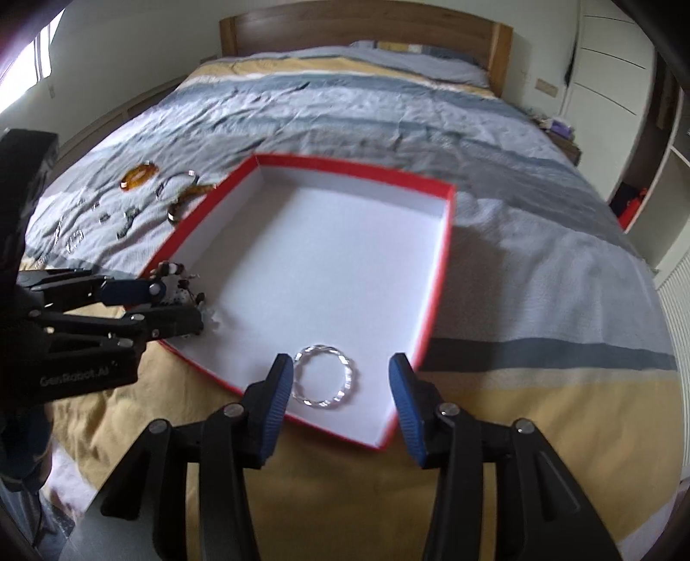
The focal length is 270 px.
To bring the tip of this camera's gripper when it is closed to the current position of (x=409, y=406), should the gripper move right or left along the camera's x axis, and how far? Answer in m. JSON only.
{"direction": "right", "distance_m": 0.022}

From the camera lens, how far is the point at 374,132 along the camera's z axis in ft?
1.255

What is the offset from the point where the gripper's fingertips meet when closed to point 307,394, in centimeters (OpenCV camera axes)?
(-2.1, 2.7, 2.3)

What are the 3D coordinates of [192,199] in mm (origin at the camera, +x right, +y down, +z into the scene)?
(-183, -112, 276)

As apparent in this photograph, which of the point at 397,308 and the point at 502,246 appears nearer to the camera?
the point at 397,308

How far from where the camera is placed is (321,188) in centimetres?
25.6

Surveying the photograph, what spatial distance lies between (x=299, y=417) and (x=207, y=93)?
1.210m

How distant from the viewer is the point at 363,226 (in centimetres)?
22.9

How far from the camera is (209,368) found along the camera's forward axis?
15.9 centimetres

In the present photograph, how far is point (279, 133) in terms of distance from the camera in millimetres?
390

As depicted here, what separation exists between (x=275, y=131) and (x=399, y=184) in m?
0.310

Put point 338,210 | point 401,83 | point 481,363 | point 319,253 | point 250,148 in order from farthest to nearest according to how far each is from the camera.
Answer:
point 401,83, point 250,148, point 338,210, point 319,253, point 481,363

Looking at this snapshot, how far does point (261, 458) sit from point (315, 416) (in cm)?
8.7

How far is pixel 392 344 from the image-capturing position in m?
0.168

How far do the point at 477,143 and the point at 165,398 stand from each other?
576mm

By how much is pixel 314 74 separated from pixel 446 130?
75.9cm

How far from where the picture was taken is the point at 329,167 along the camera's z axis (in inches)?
9.21

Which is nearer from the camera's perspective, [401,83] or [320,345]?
[320,345]

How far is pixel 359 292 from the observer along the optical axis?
191mm

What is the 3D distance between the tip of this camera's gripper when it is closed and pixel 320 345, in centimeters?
4.2

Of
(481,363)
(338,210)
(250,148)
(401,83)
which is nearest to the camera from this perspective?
(481,363)

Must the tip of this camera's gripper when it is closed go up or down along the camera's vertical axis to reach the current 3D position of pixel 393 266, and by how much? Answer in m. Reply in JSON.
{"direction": "up", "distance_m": 0.055}

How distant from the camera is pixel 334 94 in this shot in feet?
1.904

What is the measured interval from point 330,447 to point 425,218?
0.664ft

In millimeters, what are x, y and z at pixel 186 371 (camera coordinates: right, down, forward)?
(-107, 56, 156)

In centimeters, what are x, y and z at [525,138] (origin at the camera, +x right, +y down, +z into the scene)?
(47.1, -38.7, 46.8)

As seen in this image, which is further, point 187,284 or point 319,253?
point 319,253
